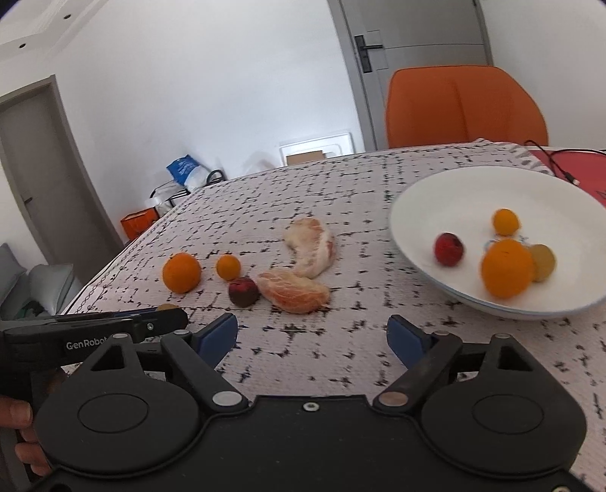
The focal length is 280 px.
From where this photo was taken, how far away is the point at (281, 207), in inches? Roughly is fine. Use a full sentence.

In camera coordinates, the point at (281, 207) has a depth of 14 in.

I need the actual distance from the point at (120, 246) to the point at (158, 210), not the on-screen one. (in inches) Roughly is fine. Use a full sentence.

From the point at (120, 246) to the point at (158, 210) it is 32 in.

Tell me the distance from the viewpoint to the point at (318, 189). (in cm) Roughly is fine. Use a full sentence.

The point at (318, 189) is at a depth of 40 cm.

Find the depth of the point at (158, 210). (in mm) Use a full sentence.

The point at (158, 210) lies at roughly 2008 mm from the camera.

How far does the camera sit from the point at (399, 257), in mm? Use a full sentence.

The camera is separated from the point at (399, 257) by 229 mm.

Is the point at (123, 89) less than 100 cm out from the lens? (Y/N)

N

